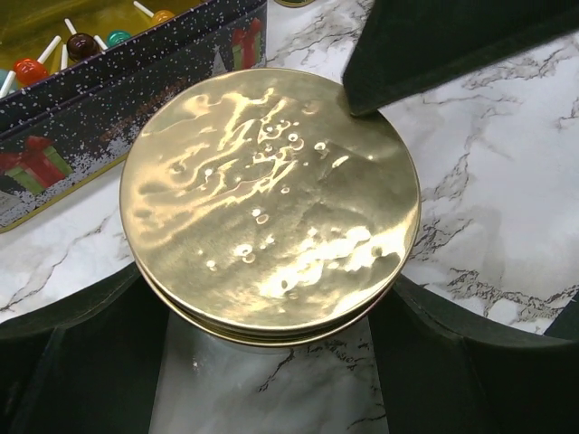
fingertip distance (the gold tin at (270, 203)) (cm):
6.1
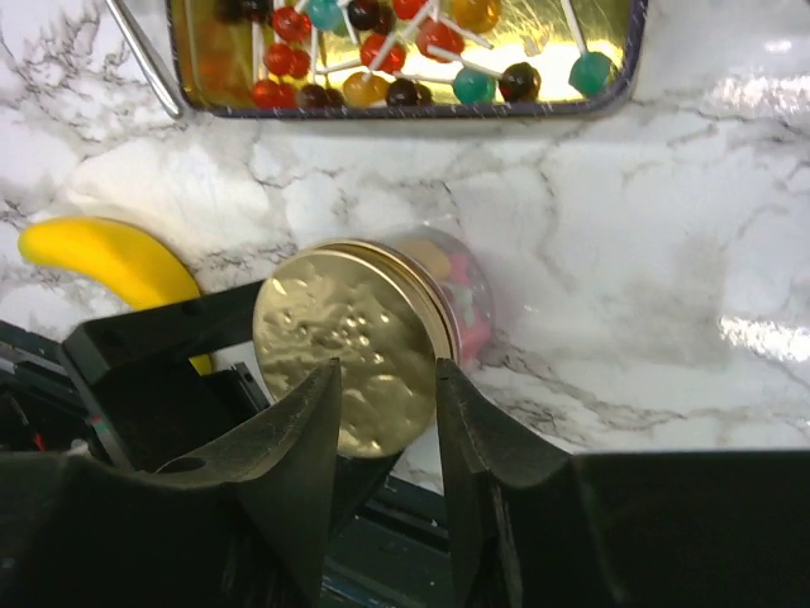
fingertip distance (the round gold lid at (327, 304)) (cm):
4.5
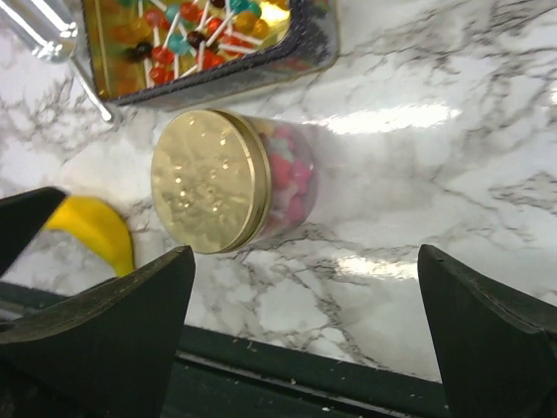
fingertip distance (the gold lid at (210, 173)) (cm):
9.3
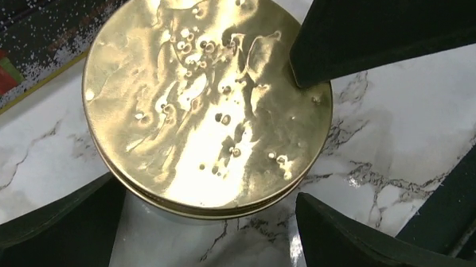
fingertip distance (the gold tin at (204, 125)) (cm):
6.0
